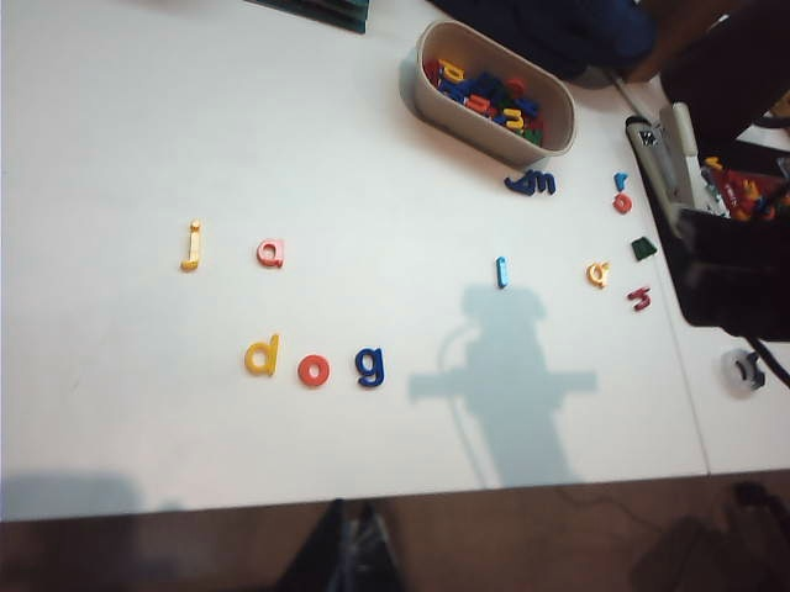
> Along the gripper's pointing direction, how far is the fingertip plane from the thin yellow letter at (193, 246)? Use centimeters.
34 centimeters.
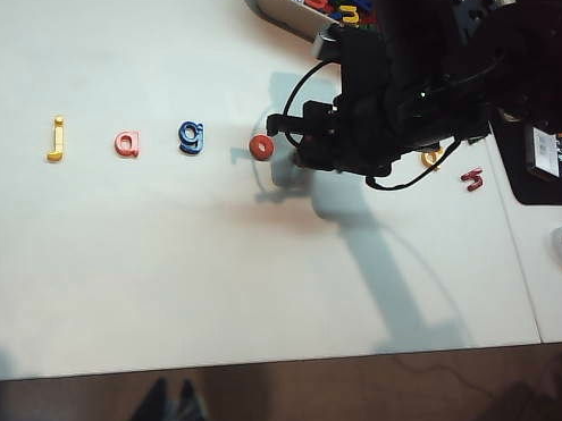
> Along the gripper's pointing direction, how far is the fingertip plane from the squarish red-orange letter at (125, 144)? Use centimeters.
36 centimeters.
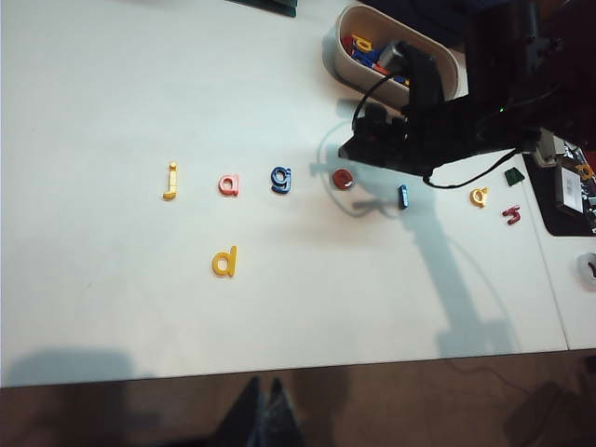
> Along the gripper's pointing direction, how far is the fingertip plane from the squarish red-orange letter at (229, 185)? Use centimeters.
36 centimeters.
